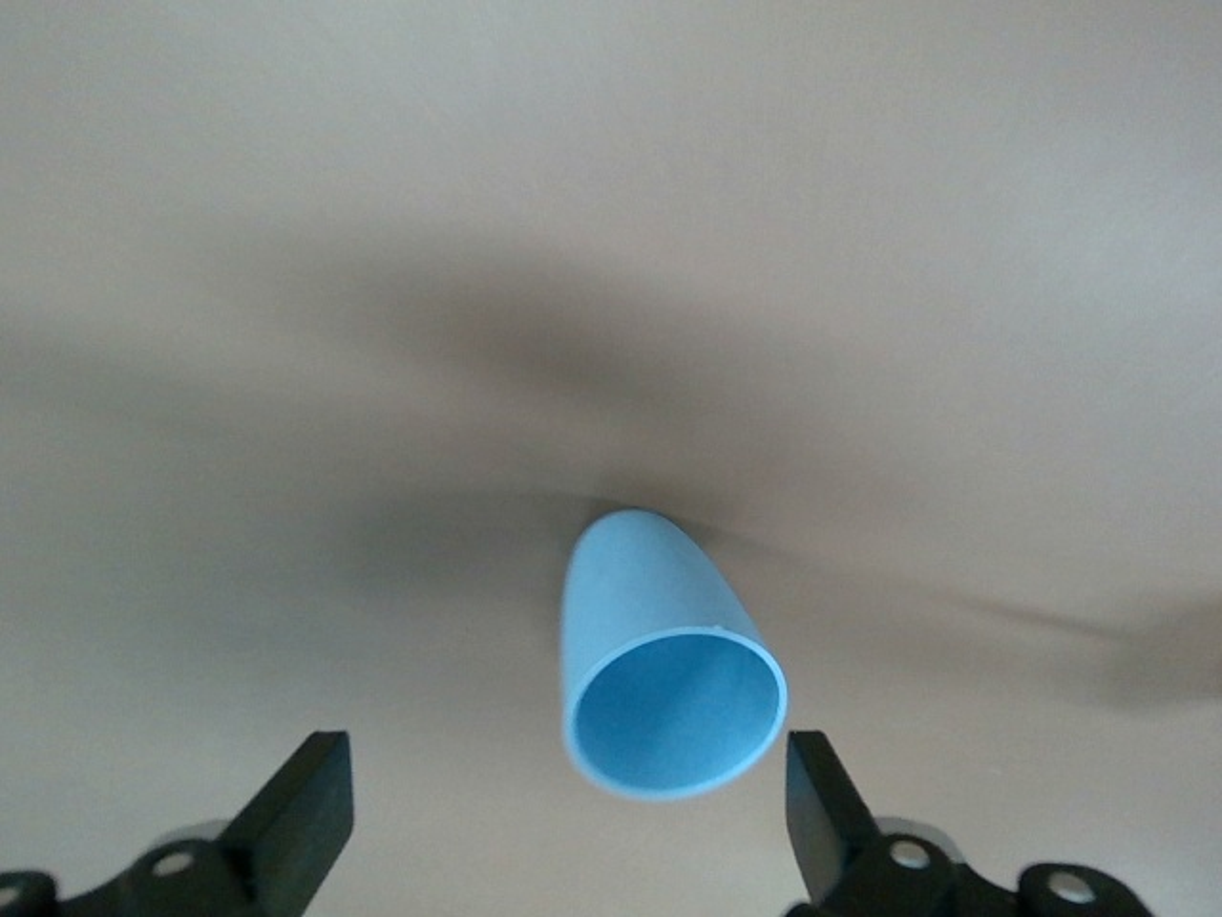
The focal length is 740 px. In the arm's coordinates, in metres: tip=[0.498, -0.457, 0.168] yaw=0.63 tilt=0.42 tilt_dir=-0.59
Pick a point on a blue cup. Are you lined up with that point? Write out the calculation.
Blue cup: at (676, 698)
Going straight down, the gripper lands at: (526, 419)
Offset right in the picture ≈ 0.048 m
Offset up in the picture ≈ -0.090 m
Picture right, in the arm's axes = (cos(yaw), sin(yaw)) = (cos(0.63), sin(0.63)) = (0.808, 0.589)
Picture up, in the arm's axes = (-sin(yaw), cos(yaw)) = (-0.589, 0.808)
Move = offset right · picture right + offset up · picture up = 0.048 · (0.808, 0.589) + (-0.090) · (-0.589, 0.808) = (0.092, -0.044) m
Target = tip + move = (0.498, -0.457) + (0.092, -0.044) = (0.590, -0.501) m
Length of the move = √(0.092² + (-0.044)²) = 0.102 m
Lined up (within 0.02 m)? 0.102 ≥ 0.02, so no
